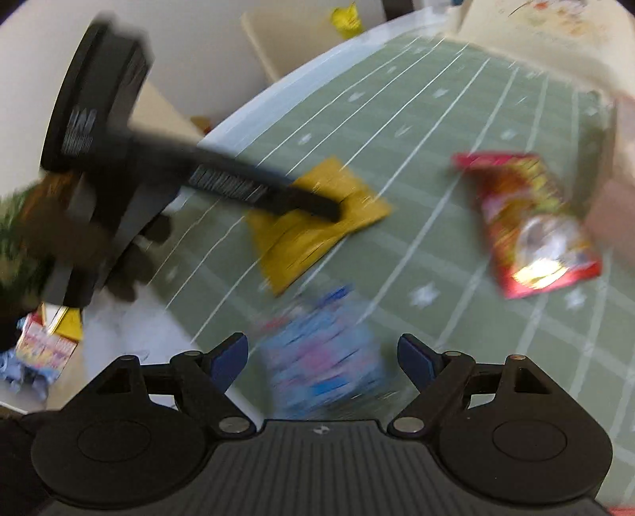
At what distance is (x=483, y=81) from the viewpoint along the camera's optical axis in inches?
11.02

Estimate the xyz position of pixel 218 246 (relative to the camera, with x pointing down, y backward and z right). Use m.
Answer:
(-0.018, -0.245, -0.089)

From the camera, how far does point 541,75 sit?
0.265 m

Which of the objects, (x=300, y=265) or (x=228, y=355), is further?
(x=300, y=265)

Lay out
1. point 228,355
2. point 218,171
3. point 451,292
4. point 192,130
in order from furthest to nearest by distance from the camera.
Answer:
point 192,130
point 451,292
point 218,171
point 228,355

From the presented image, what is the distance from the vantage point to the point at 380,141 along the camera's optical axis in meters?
0.259

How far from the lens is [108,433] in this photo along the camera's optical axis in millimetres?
42

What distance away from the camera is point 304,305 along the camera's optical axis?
19.3 cm

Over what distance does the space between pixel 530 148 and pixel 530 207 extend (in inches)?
3.83

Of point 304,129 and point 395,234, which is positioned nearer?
point 395,234

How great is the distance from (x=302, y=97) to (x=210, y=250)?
25.3 centimetres

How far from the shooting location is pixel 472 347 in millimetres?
148

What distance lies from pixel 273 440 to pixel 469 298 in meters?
0.150

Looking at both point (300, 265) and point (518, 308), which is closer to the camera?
point (518, 308)

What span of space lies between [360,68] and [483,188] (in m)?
0.311

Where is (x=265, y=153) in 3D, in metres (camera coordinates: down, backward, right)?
(-0.123, -0.301, -0.060)

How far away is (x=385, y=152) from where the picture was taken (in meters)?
0.249

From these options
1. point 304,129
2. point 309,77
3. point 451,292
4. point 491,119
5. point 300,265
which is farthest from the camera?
point 309,77

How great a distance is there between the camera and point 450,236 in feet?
0.618

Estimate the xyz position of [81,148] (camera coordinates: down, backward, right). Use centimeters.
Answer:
(-5.5, -9.5, -11.1)

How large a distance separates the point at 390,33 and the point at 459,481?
26.06 inches

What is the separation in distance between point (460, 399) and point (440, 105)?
30.5cm

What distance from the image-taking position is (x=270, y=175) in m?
0.145
